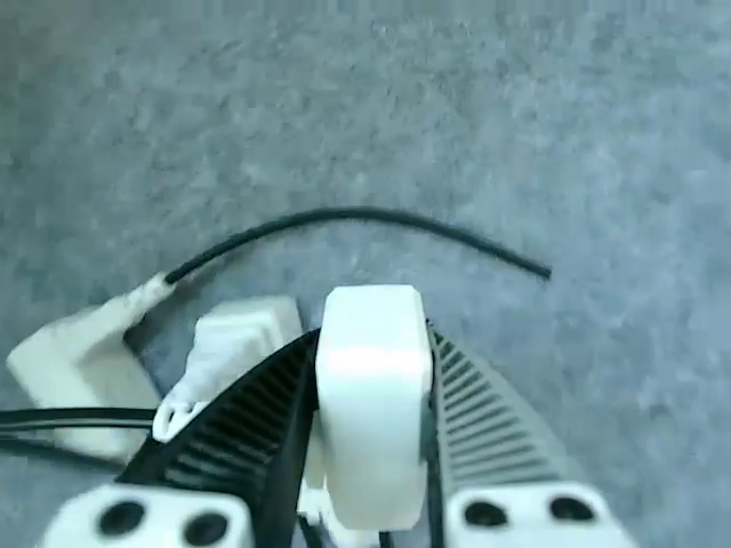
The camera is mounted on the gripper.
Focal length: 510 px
(1) Distance of the point at (x=438, y=55) from the lens?
Solution: 15.1 centimeters
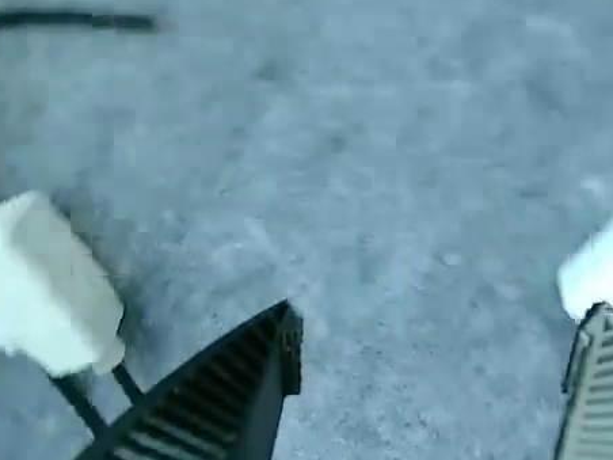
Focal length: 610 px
(2) Distance of the point at (x=459, y=243) from the lens?
Solution: 17.0 centimeters
